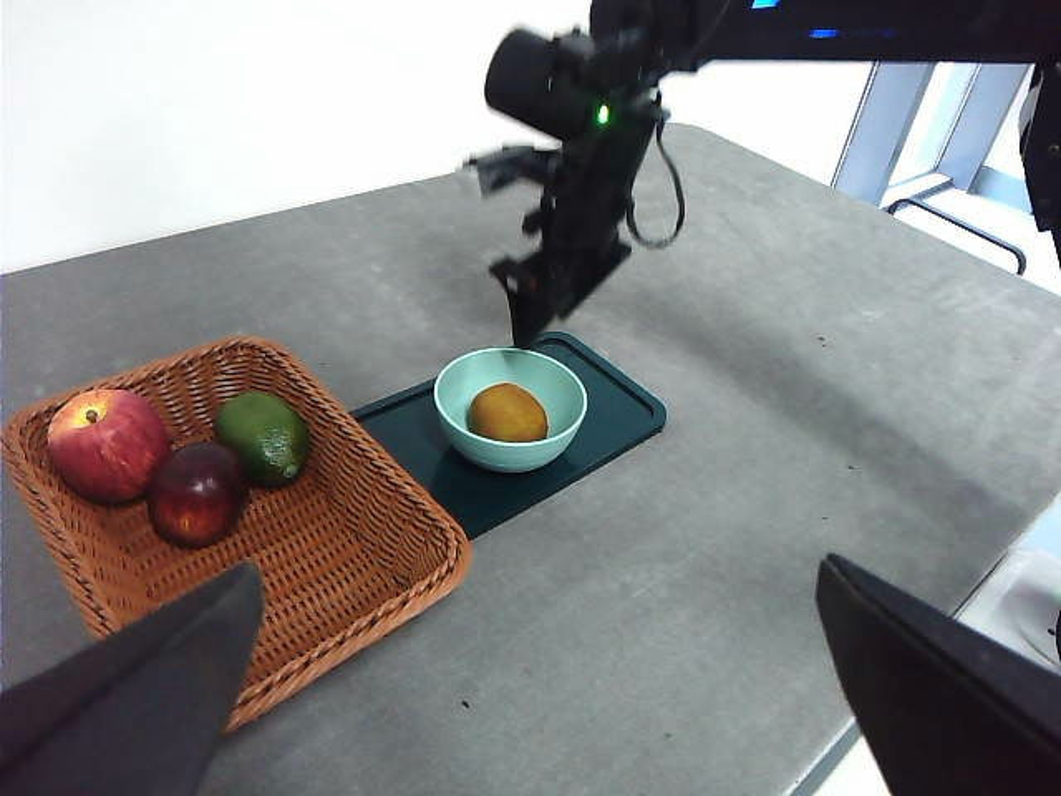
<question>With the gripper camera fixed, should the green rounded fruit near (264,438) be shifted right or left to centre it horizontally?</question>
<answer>right</answer>
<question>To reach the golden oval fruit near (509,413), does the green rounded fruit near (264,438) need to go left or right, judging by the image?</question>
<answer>right</answer>
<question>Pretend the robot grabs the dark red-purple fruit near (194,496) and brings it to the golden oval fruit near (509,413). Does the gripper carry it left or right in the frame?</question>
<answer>right</answer>
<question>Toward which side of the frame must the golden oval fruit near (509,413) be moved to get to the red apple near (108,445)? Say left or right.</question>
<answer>left</answer>
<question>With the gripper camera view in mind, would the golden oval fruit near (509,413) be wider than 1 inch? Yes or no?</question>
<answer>Yes</answer>
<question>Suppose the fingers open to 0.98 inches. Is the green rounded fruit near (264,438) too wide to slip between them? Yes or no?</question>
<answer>Yes</answer>
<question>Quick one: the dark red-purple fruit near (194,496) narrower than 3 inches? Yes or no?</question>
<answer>Yes</answer>
